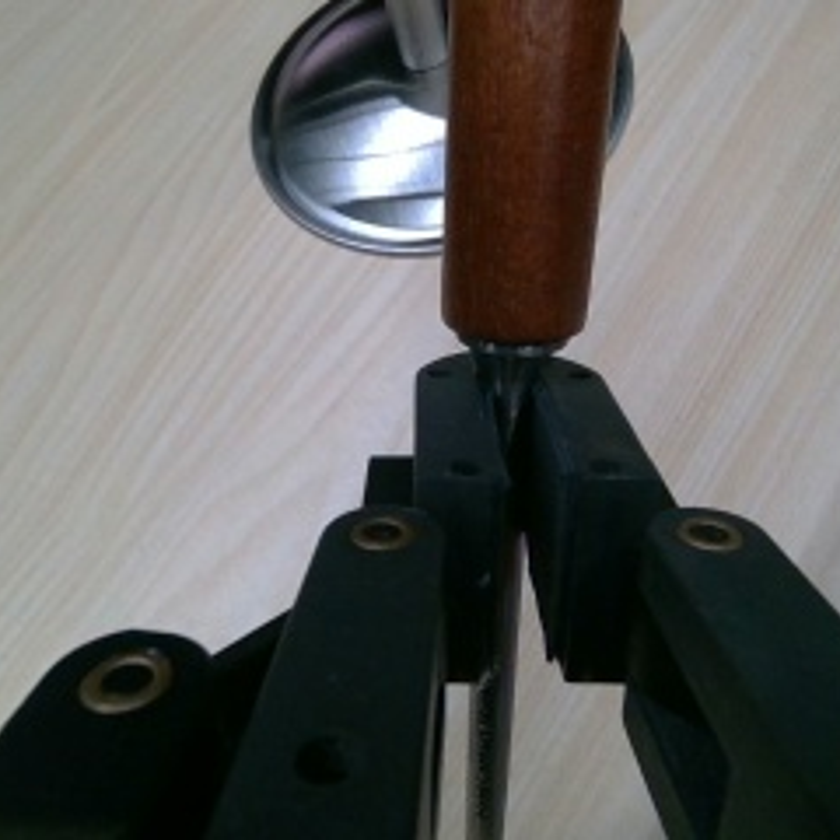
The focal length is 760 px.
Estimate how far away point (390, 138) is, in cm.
28.6
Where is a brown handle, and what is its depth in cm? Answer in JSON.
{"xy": [530, 43], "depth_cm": 8.2}
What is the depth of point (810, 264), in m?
0.241
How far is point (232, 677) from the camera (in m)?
0.068
